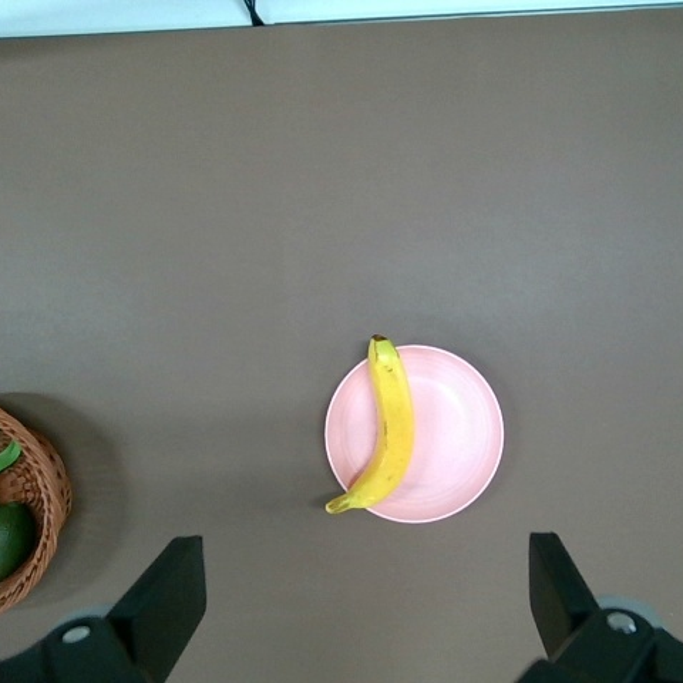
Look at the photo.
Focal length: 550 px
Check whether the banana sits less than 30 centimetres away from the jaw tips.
no
